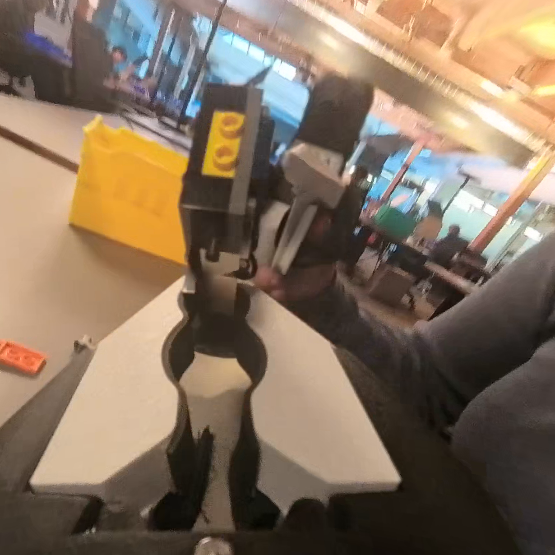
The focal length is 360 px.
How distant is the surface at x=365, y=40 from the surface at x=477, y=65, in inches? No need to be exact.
~59 inches
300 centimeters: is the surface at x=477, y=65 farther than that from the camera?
Yes
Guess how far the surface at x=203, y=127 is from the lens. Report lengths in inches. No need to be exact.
~4 inches
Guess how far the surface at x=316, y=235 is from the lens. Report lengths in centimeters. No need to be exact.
~25 centimeters
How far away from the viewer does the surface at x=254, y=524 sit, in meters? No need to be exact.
~0.17 meters
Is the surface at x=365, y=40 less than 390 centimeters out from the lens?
No
